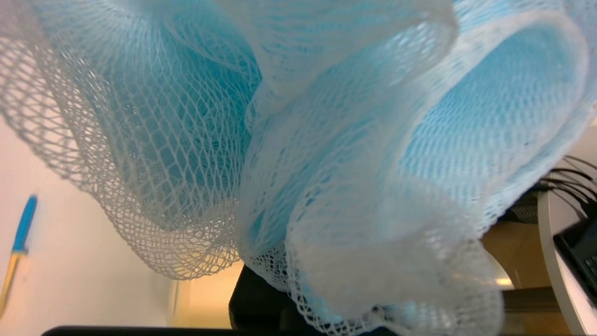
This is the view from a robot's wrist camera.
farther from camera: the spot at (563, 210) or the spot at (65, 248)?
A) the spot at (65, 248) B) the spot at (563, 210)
B
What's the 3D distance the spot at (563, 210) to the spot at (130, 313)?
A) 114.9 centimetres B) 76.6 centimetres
B
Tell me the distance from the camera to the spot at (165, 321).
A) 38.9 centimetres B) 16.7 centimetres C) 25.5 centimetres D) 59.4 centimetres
A
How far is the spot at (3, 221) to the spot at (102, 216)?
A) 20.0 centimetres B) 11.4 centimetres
B
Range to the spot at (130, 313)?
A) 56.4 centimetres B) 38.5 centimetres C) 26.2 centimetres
B
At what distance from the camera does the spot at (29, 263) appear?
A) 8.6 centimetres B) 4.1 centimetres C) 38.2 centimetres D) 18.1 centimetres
C
